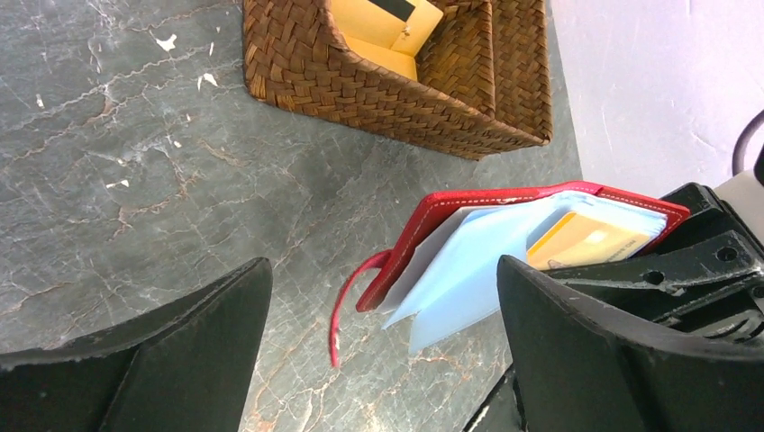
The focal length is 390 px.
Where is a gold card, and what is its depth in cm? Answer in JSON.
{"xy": [582, 242], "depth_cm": 20.2}
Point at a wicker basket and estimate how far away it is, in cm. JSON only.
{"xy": [473, 112], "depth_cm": 26.0}
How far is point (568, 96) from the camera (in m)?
0.63
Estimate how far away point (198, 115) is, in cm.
20.6
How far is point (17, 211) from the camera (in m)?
0.15
